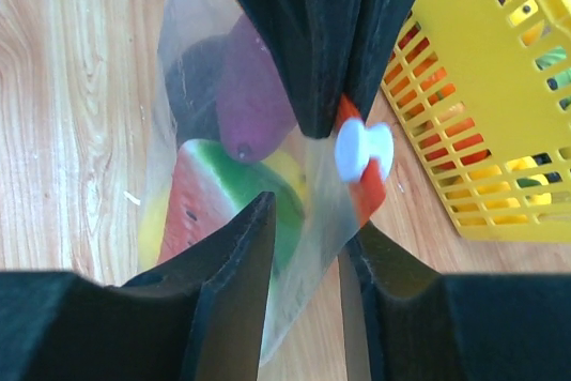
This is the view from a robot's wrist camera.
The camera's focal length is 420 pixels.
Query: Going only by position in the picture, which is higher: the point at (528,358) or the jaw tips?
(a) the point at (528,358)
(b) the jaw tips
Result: (b)
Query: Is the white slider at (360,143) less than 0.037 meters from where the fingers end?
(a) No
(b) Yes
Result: (a)
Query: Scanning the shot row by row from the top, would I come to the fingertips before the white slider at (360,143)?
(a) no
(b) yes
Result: (a)
